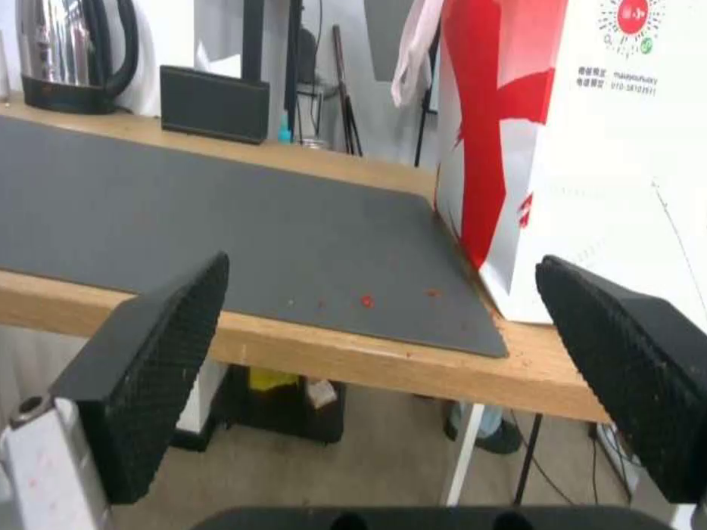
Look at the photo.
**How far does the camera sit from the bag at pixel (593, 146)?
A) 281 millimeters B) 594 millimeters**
A

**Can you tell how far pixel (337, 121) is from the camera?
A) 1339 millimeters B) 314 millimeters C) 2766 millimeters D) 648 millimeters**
C

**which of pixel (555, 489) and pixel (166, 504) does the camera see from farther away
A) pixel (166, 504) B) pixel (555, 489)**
B

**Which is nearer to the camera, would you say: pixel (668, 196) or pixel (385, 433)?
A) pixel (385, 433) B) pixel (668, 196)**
B

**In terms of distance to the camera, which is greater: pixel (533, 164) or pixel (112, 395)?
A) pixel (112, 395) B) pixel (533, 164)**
B

